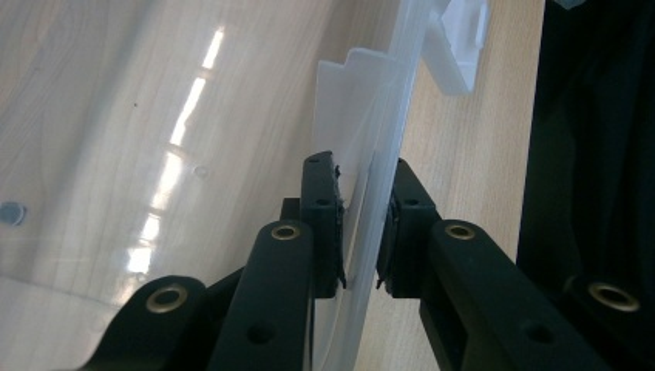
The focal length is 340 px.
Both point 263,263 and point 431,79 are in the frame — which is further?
point 431,79

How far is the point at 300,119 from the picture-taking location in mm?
182

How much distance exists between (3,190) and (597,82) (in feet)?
1.14

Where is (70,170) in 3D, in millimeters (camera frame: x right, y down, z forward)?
(-130, -8, 168)

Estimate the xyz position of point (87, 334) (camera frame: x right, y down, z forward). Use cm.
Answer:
(-11.0, 6.9, 15.3)

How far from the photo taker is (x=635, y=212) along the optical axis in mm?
177

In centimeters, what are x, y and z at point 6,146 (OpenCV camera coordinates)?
(-16.3, -2.0, 16.9)

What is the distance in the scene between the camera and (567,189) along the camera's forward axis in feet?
0.67

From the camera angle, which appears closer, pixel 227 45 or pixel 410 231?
pixel 410 231

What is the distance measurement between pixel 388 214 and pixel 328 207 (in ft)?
0.05

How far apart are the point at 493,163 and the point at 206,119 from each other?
15.9 centimetres

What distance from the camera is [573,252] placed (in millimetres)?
197

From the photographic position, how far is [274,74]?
0.19m

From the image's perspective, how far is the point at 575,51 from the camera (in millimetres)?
245

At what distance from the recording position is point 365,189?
3.17 inches

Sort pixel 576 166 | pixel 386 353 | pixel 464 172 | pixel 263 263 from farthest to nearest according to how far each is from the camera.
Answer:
pixel 576 166 > pixel 464 172 > pixel 386 353 > pixel 263 263

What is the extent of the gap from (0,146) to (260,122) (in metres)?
0.13

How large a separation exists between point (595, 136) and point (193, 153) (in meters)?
0.23

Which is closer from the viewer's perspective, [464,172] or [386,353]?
[386,353]

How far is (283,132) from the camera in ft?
0.59

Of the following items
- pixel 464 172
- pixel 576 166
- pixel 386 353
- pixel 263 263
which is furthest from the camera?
pixel 576 166

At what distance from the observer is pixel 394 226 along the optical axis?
0.254 feet

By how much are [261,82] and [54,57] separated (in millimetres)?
113
